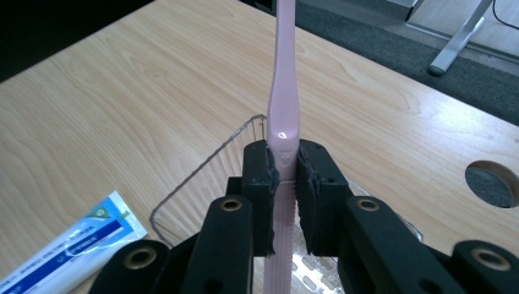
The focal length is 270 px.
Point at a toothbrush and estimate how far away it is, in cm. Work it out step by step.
Position in the image: (283, 103)
Edge pixels: (269, 146), (298, 147)
Apparent size = √((298 - 269)² + (147 - 146)²) = 29 px
Physical size ≈ 1.0 cm
Distance from the camera = focal length × physical size / apparent size = 270 × 1.0 / 29 = 9.3 cm
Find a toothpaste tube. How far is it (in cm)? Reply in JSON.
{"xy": [71, 259], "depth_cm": 21.8}
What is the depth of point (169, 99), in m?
0.34
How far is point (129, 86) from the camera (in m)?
0.35
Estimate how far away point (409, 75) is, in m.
1.15
